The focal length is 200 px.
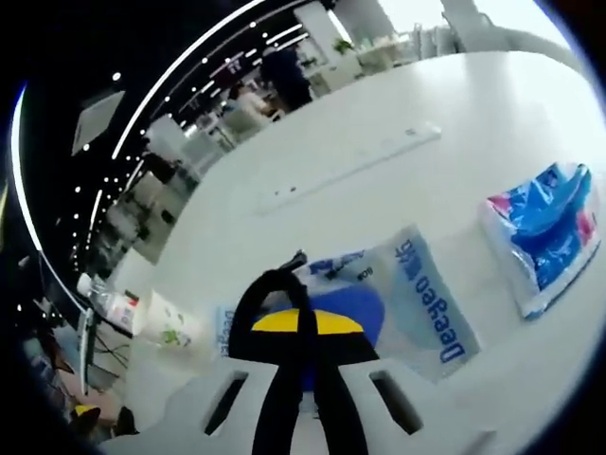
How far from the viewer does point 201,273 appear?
11.62 inches

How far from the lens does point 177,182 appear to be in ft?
9.098

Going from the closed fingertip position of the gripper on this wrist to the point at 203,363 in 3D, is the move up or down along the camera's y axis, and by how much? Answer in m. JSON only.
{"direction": "down", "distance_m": 0.111}

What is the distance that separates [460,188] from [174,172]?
349.4cm

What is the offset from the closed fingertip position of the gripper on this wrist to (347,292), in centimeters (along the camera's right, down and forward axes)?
(1.9, -0.3, 1.6)

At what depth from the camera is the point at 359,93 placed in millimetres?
499

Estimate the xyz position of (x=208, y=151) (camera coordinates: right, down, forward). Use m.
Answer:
(-1.332, -0.976, 2.368)

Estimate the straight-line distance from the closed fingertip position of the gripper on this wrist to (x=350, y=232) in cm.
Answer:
8.6

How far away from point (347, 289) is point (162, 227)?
4.895 meters

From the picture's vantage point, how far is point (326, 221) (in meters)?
0.222

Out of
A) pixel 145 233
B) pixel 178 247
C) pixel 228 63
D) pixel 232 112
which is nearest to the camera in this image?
pixel 178 247

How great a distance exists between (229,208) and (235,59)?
285.6 centimetres

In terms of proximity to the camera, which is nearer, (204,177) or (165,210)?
(204,177)

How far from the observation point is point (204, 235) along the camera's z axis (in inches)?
15.17

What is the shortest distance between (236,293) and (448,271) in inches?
8.69

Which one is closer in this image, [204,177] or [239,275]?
[239,275]

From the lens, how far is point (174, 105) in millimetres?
3408

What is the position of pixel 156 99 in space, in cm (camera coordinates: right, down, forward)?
(-362.5, -299.3, 310.0)

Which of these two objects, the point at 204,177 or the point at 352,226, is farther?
the point at 204,177

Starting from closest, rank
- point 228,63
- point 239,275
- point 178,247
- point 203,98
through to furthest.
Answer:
point 239,275 → point 178,247 → point 228,63 → point 203,98

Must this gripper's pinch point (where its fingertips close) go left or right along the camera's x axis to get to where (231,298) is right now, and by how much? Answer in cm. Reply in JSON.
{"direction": "left", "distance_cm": 10.3}

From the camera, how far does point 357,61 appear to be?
84.38 inches

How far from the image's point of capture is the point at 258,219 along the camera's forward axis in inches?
11.85

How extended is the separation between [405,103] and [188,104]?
3.365 metres

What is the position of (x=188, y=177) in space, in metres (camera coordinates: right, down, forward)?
(-1.926, -0.742, 2.812)

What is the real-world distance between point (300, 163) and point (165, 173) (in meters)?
3.300

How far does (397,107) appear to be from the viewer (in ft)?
1.050
